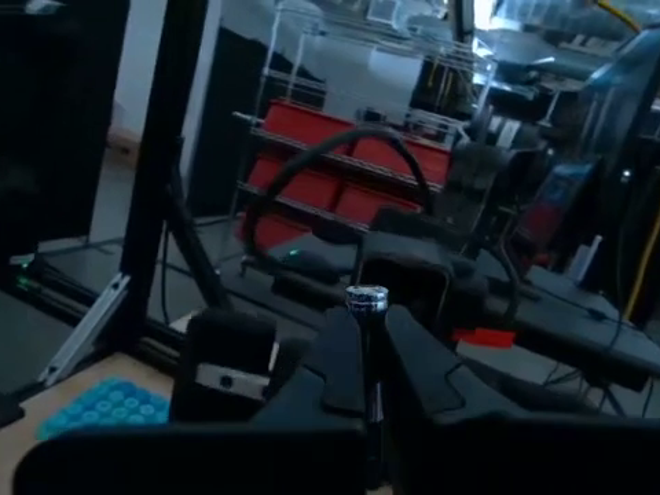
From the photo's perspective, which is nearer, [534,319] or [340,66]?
[534,319]

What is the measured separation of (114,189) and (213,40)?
1439 millimetres

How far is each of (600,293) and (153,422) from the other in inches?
39.87

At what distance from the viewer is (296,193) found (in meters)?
2.799

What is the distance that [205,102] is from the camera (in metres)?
3.632

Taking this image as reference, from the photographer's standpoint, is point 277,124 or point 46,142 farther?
point 277,124

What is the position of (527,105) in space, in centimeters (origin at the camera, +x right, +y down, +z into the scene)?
(191.3, -138.2, 439.2)

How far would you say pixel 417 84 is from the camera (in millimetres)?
3787

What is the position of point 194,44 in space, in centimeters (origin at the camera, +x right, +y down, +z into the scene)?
(-15.4, -23.0, 50.1)

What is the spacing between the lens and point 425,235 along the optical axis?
0.283 m

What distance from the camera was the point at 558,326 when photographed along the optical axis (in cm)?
77.6

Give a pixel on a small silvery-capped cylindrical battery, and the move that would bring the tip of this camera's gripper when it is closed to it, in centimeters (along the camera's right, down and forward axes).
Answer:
[366,299], offset (0.1, -0.8, -0.9)

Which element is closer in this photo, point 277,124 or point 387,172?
point 387,172

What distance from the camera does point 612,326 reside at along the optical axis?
0.857 m

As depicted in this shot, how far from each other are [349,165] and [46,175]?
6.717 feet

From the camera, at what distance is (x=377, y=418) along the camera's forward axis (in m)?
0.088

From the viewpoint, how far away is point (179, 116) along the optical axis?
1.685 ft

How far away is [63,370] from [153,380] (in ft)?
0.336
